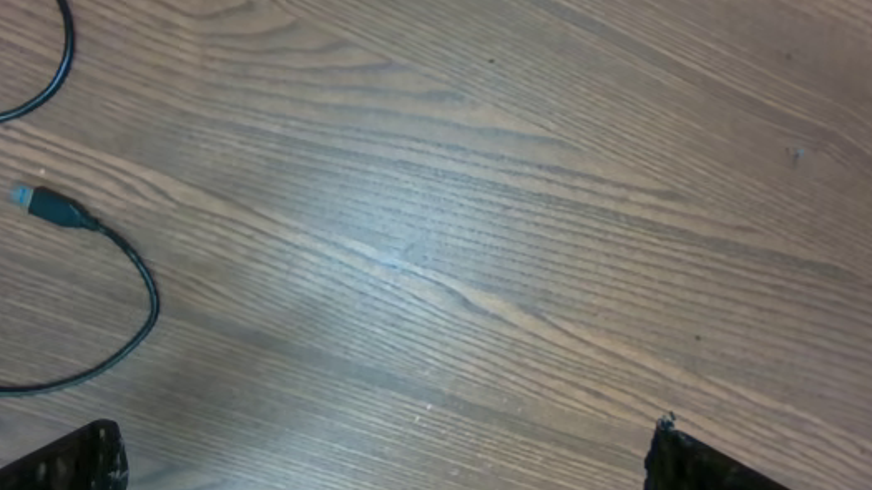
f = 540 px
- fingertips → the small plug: 28.7 centimetres
